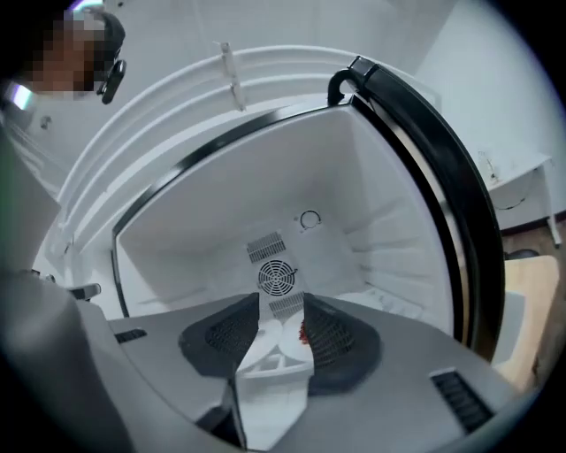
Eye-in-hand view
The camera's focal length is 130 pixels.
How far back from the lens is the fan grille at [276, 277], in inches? Somewhere near 11.1 inches.
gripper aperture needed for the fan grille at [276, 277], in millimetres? The fan grille at [276, 277]: about 81 millimetres.
